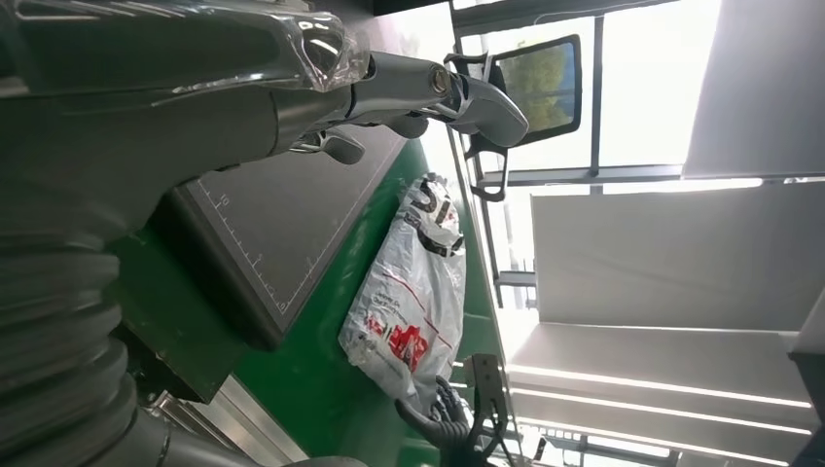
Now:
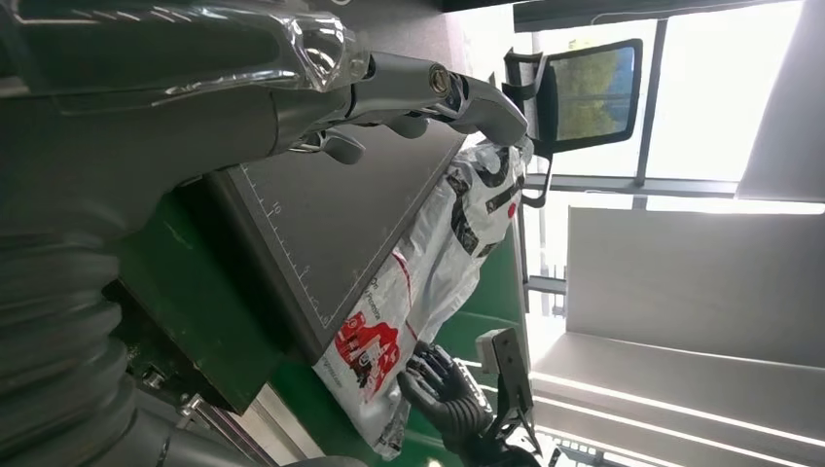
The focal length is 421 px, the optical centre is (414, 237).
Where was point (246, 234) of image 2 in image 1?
[196, 226]
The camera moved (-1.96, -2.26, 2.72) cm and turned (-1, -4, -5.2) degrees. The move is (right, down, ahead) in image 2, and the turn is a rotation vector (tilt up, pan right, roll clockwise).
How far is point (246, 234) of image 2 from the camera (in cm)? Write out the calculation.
Match in image 1: (196, 226)
Lens distortion: small
Corrected for the turn = (196, 226) rotated by (1, 4, 5.2) degrees = (234, 201)
Parallax in y = 201 − 234 = -33 px
Pixels from centre = 201 − 237 = -36 px
Depth = (focal length × move down − pixels from centre × move ahead) / parallax = (421 × (-2.26) − (-36) × 2.72) / (-33) = (-951.46 − (-97.92)) / (-33) = -853.54 / (-33) = 25.9 cm
